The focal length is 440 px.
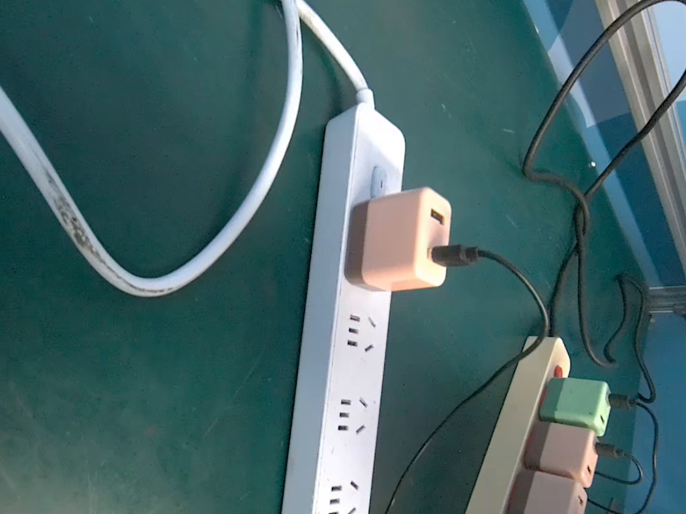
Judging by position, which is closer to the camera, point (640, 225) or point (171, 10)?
point (171, 10)

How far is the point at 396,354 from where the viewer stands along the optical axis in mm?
292

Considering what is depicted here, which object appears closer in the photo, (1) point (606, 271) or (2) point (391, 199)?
(2) point (391, 199)

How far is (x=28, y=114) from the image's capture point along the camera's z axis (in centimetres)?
16.0

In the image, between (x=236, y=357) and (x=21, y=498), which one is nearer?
(x=21, y=498)

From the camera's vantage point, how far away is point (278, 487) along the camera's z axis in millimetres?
216

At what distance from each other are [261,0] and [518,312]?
32.3cm

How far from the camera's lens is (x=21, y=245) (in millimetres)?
152

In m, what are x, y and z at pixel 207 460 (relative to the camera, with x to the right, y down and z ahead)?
(-0.063, 0.089, 0.190)

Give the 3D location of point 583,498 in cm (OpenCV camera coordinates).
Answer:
(18.1, 17.1, 31.7)

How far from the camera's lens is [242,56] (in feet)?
0.744

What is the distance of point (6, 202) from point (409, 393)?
0.804ft

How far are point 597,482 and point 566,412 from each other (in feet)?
0.981

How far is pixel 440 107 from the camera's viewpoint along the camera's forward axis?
0.347 meters

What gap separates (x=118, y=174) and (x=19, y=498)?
119 mm

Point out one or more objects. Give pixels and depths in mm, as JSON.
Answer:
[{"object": "white power strip", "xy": [340, 411], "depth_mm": 219}]

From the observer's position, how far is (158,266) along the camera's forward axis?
0.608ft

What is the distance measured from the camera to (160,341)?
7.15 inches
